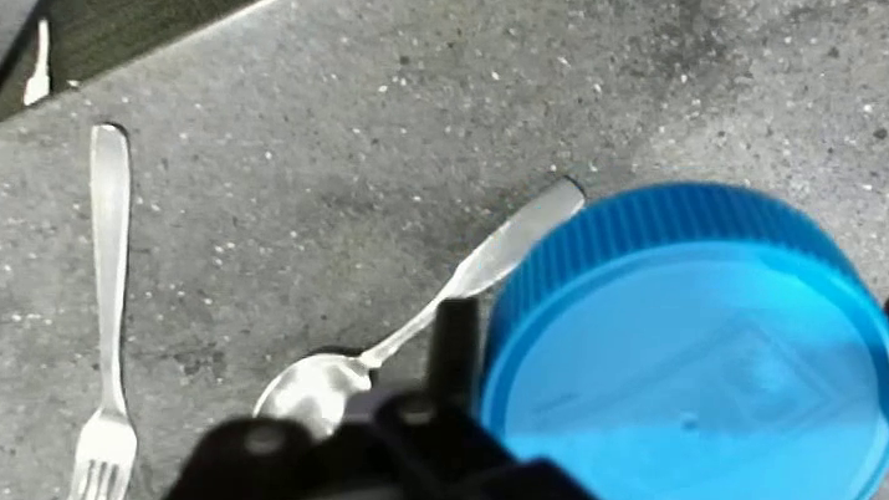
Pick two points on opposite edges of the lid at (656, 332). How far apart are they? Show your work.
True size ≈ 6.9 cm
Edge pixels: (528, 252), (883, 475)
Size in the image = √((883 - 528)² + (475 - 252)²) = 419 px
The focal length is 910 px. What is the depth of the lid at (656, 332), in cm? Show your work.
Distance = focal length × true size / size in the image = 910 × 6.9 / 419 = 15.0 cm
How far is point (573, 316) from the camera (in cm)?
14.0
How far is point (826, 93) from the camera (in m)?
0.31
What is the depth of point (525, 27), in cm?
30.6
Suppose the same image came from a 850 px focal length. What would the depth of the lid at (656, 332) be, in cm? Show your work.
Distance = focal length × true size / size in the image = 850 × 6.9 / 419 = 14.0 cm
